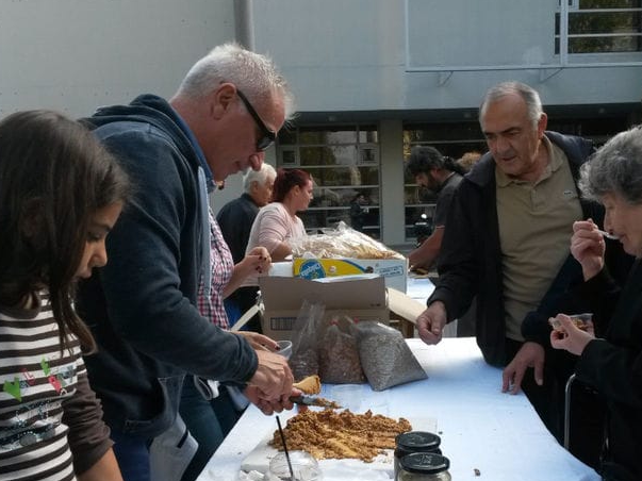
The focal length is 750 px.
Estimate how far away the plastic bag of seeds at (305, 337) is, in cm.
257.6
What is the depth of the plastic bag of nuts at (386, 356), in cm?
254.3
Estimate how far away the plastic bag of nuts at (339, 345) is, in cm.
258.2
